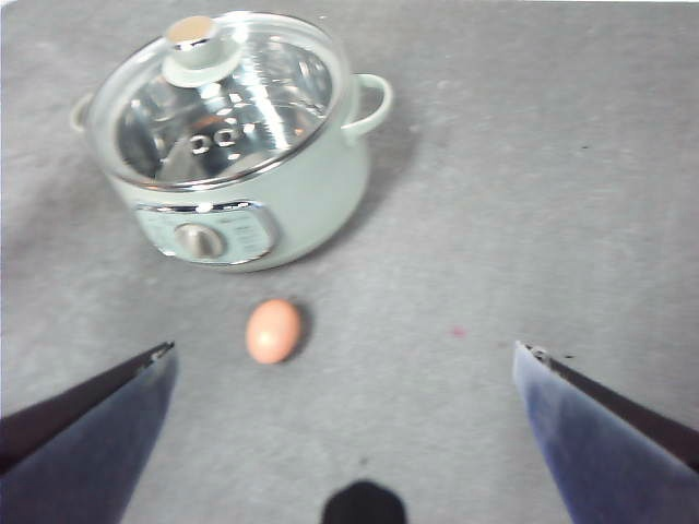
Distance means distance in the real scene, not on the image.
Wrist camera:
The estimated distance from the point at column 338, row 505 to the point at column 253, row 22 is 42.4 centimeters.
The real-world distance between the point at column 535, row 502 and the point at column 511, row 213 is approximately 25.8 centimeters.
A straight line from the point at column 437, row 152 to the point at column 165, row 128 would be 28.6 centimeters long.
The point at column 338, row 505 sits 35.5 centimeters from the camera.
